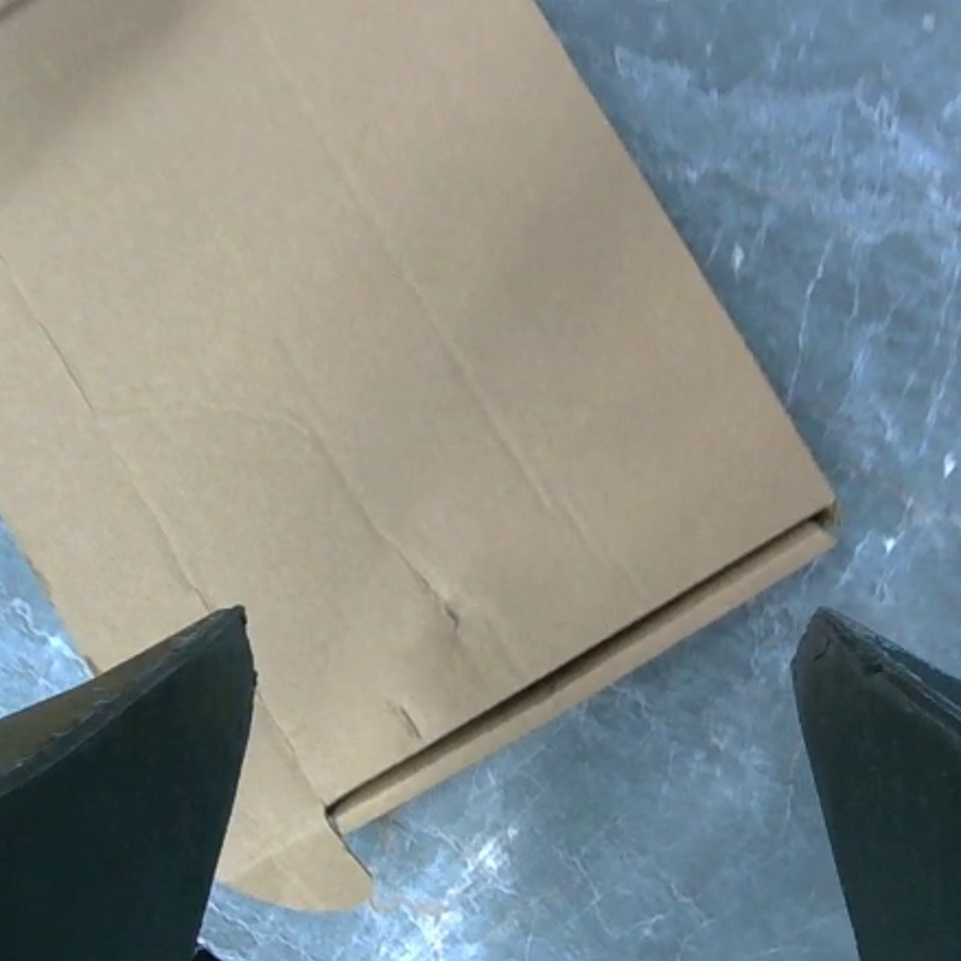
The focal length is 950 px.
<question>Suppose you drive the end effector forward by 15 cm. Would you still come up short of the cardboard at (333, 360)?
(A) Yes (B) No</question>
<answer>B</answer>
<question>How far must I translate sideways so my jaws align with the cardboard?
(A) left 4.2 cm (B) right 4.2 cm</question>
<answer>A</answer>
